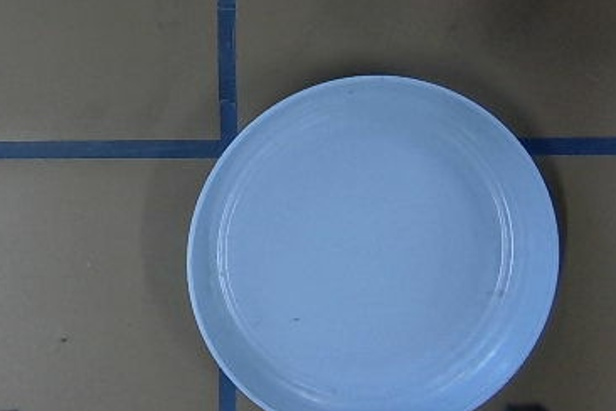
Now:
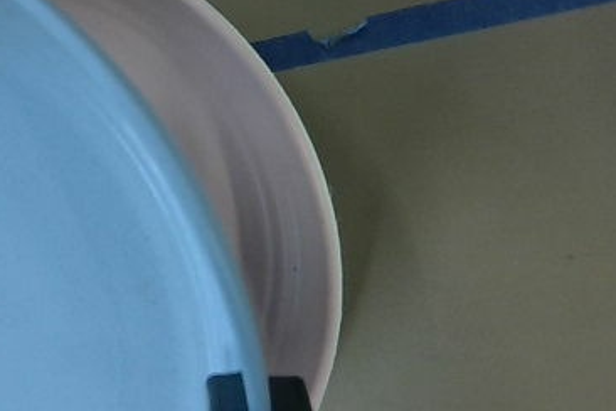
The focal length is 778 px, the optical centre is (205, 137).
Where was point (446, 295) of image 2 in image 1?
out of view
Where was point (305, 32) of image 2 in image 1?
out of view
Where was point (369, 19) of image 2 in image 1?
out of view
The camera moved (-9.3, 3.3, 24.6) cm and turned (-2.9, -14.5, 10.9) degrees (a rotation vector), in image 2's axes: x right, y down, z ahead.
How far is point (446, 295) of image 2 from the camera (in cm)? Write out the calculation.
Match in image 1: out of view, so can't triangulate
Estimated depth ≈ 22.4 cm
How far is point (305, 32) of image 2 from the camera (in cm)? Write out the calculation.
Match in image 1: out of view, so can't triangulate
Estimated depth ≈ 22.1 cm
